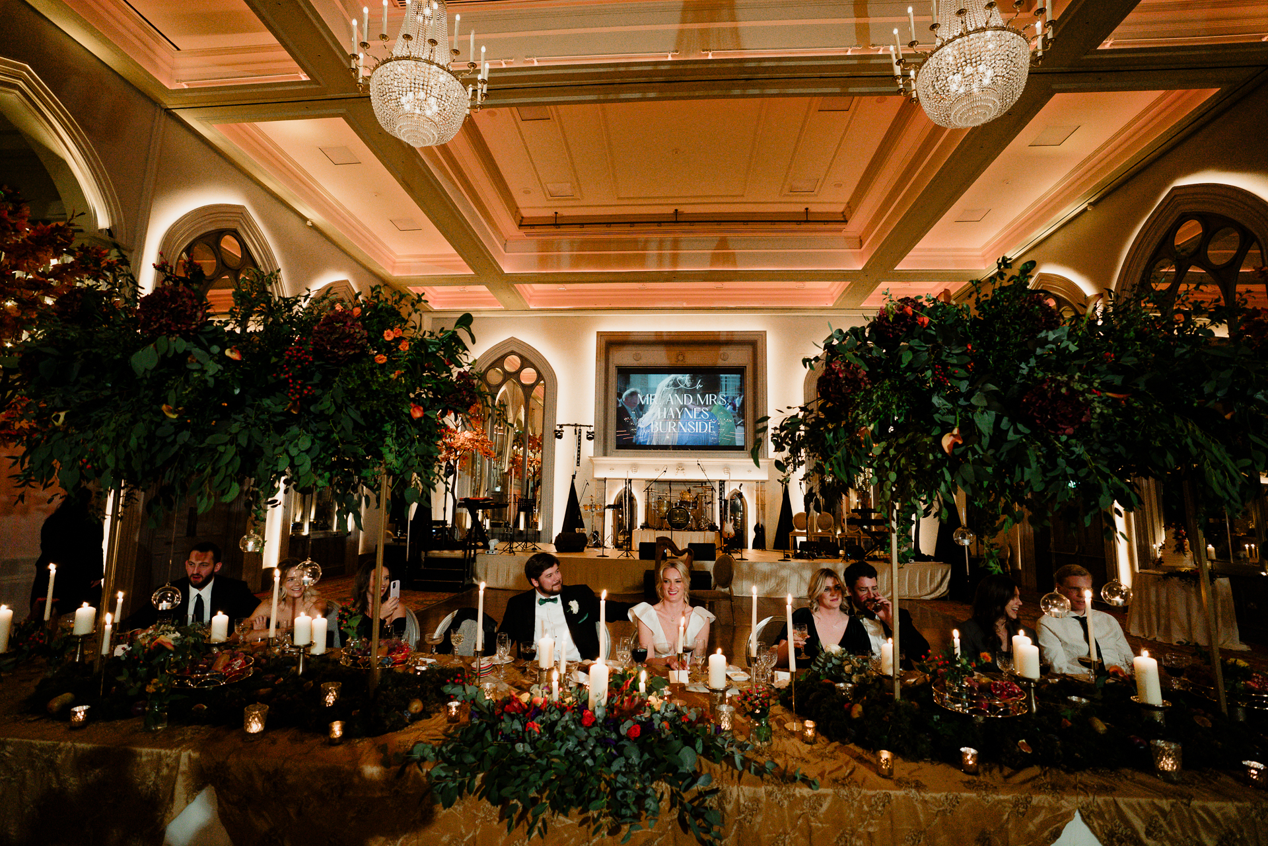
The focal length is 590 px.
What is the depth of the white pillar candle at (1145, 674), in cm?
173.1
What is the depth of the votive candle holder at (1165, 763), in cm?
153.7
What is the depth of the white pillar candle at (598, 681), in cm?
162.6
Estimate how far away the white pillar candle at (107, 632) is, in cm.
204.7
